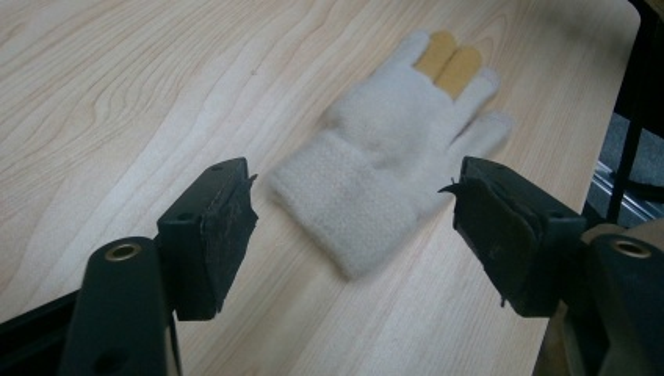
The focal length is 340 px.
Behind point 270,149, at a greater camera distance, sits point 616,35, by 4.8 inches.
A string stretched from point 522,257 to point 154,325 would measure 2.9 inches.
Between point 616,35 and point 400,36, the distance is 9.0 inches.
